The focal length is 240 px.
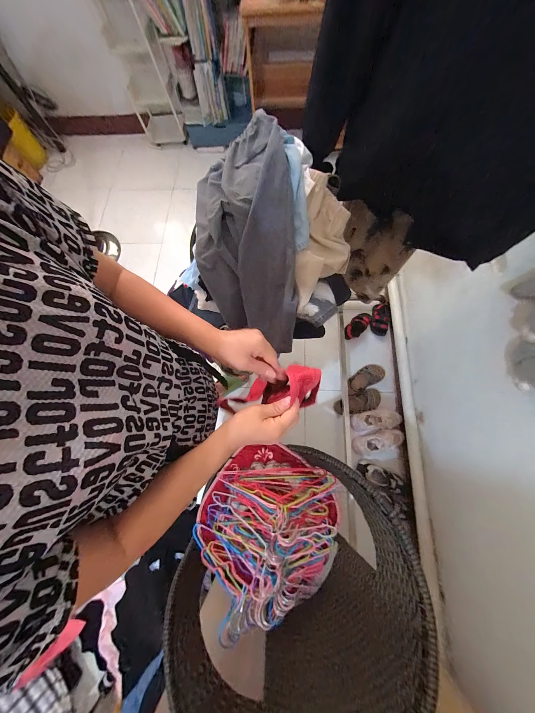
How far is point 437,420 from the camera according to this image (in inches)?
41.79

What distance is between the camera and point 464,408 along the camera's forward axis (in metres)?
0.984

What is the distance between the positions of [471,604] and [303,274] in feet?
4.111

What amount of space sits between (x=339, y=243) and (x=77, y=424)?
2.096 feet

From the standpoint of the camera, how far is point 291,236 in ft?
1.809

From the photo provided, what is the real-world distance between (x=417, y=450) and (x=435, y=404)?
225mm

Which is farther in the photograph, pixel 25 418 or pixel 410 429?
pixel 410 429

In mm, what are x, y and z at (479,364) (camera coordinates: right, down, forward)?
(829, 31, 923)

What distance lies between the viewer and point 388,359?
128.4 cm

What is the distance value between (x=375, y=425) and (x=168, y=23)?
2402 mm

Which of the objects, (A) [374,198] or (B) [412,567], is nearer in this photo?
(B) [412,567]

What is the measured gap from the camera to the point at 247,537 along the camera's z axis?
67.3cm

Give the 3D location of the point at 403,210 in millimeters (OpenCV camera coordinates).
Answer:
(396, -426, 686)

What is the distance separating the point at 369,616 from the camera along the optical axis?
20.57 inches

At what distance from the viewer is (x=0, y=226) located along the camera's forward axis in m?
0.181

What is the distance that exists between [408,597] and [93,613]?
1.376 meters

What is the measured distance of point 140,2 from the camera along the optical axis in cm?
124.0

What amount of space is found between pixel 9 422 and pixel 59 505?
7.1cm

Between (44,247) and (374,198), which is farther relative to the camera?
(374,198)

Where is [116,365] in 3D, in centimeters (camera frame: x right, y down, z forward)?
(-15.1, 0.9, 23.6)

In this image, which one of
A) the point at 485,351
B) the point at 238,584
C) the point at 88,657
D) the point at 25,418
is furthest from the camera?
the point at 88,657

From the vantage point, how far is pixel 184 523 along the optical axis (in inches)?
41.85

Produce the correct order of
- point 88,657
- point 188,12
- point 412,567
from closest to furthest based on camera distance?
point 412,567 < point 88,657 < point 188,12
